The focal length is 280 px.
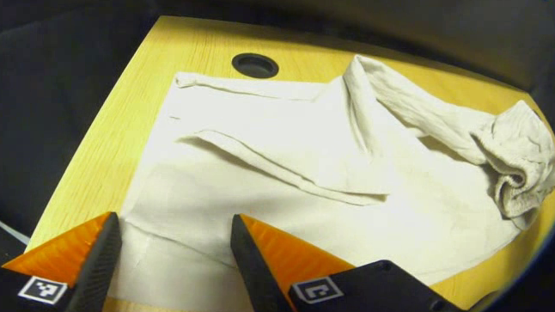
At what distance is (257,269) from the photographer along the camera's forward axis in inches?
4.50

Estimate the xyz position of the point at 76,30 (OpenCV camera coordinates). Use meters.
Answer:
(-0.257, -0.184, 0.251)

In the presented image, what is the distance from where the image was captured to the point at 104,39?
29.6cm

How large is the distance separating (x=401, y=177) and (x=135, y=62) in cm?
30.0

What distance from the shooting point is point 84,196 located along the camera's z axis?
0.495 feet

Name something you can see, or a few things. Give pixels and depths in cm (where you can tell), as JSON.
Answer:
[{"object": "worktop", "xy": [182, 45], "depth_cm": 29.1}, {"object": "roll", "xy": [517, 156]}]

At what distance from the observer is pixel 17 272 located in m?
0.059

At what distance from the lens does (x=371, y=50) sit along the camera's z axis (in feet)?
1.324

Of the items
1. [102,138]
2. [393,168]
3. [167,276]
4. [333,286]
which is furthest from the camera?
[393,168]

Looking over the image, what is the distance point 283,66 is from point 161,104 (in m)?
0.156

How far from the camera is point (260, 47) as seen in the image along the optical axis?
1.074 feet

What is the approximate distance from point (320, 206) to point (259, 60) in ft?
0.661

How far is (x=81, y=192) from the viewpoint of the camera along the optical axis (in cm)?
15.2

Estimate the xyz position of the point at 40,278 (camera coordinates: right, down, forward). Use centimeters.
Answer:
(-7.8, 6.0, 6.5)

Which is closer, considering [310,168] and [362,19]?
[310,168]

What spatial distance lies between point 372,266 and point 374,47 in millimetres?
415

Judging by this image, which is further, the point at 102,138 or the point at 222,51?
the point at 222,51

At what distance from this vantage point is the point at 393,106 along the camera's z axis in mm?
248
